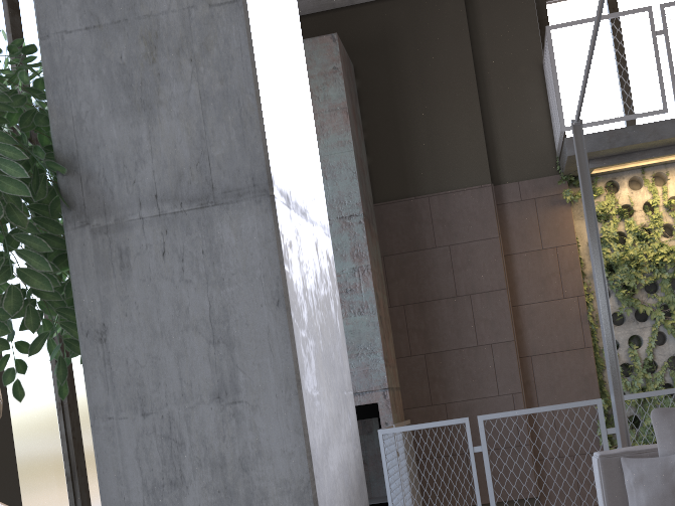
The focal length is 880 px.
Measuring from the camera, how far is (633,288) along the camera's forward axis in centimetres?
834

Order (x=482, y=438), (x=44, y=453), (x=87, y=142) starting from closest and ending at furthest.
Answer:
(x=87, y=142) → (x=44, y=453) → (x=482, y=438)

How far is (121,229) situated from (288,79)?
0.51 meters

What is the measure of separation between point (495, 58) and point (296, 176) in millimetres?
7417

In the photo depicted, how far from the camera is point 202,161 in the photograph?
1664mm

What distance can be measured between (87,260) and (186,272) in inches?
7.6

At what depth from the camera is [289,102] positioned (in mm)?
1912

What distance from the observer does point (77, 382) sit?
5.37 m

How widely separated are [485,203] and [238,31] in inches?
277

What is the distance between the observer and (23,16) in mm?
5702

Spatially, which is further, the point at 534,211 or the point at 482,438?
the point at 534,211

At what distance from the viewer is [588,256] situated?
8.53m

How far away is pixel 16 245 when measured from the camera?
5.97 feet

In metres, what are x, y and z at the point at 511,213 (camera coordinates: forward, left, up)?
(8.61, -1.69, 0.38)

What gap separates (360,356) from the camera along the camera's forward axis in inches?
306

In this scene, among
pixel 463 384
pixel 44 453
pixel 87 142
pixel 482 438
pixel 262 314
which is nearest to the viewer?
pixel 262 314

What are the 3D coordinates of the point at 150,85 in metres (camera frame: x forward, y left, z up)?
(1.71, 0.34, 0.30)

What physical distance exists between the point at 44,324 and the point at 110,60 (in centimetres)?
86

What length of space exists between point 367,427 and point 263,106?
6407 millimetres

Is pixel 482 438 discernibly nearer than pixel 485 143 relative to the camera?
Yes

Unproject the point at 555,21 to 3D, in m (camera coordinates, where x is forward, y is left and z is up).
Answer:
(8.95, -2.16, 2.26)

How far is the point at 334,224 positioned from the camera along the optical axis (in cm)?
798

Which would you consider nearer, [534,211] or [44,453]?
[44,453]
